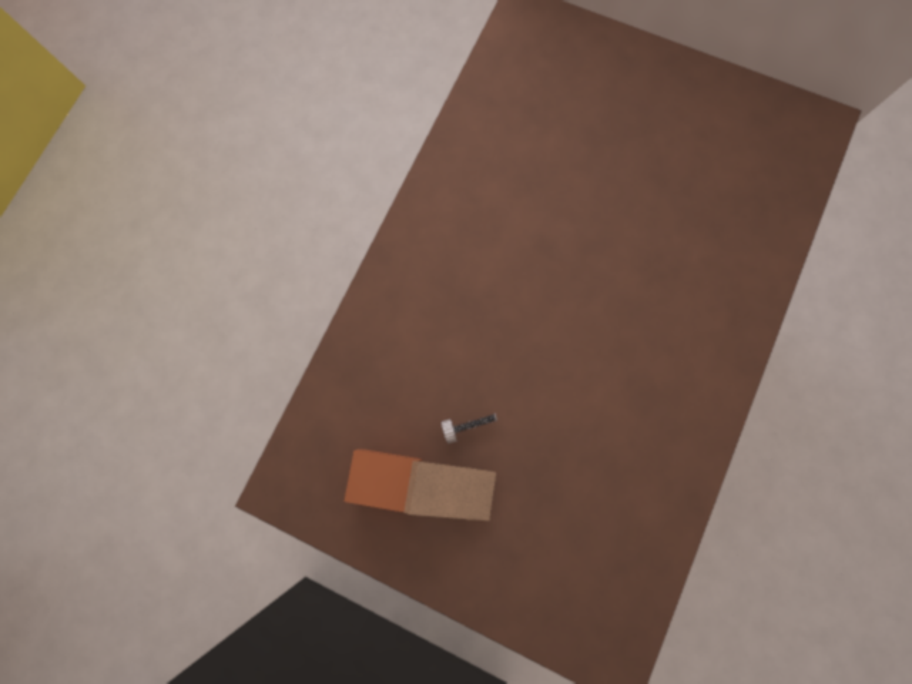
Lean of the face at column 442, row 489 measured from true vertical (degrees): 55
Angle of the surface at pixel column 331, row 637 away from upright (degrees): 0
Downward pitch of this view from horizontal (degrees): 79
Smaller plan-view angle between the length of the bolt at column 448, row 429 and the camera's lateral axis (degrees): 17
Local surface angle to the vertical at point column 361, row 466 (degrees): 90
